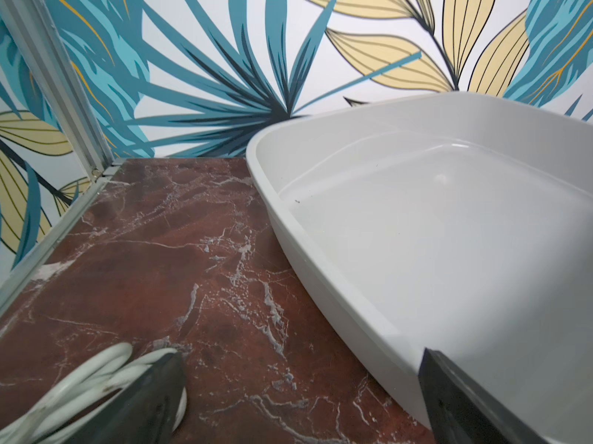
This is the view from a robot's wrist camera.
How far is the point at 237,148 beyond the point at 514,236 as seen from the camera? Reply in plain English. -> By about 6.0 inches.
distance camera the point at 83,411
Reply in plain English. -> The depth is 5.8 inches.
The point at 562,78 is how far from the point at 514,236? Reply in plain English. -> That's roughly 13.8 inches.
